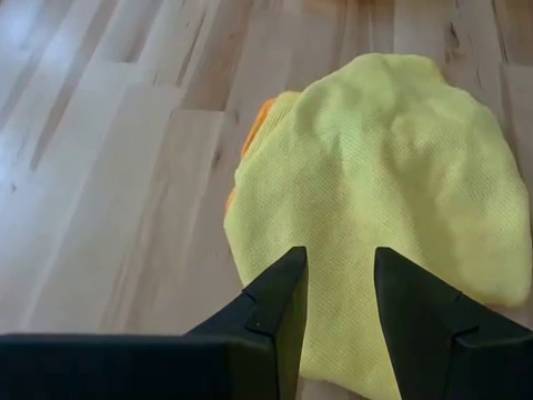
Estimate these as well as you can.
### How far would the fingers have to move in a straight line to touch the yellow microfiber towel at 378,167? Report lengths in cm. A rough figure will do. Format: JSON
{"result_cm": 10}

